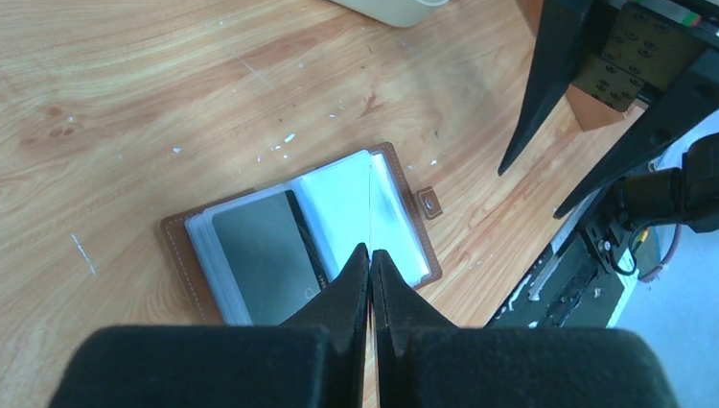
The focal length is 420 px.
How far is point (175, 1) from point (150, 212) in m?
0.129

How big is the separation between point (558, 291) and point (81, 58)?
16.72 inches

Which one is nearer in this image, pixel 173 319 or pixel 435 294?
pixel 173 319

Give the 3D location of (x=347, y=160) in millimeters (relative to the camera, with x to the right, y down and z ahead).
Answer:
(-8, -29, 279)

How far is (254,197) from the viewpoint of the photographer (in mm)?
244

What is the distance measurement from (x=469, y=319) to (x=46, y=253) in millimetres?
283

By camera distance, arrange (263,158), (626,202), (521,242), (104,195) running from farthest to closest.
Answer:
(626,202) → (521,242) → (263,158) → (104,195)

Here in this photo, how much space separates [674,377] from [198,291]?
1.865ft

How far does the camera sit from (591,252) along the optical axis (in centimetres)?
43.8

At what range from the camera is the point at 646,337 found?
471 mm

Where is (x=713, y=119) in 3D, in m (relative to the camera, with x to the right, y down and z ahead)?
(0.577, -0.137, 0.643)

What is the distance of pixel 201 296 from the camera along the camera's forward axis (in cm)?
23.2

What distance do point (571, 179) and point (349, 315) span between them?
43.6 centimetres

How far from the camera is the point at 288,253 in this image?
0.814ft

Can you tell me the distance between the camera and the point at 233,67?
0.868ft

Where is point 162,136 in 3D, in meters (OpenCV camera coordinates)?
(-0.111, -0.038, 0.237)

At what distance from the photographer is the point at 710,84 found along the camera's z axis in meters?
0.167

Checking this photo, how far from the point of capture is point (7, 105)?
0.203 metres

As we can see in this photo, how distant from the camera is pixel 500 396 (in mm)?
30

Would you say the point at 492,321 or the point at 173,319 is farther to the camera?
the point at 492,321

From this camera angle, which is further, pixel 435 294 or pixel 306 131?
pixel 435 294

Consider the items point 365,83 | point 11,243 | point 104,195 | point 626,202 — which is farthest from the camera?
point 626,202

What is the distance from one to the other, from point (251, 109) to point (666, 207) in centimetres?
43.2
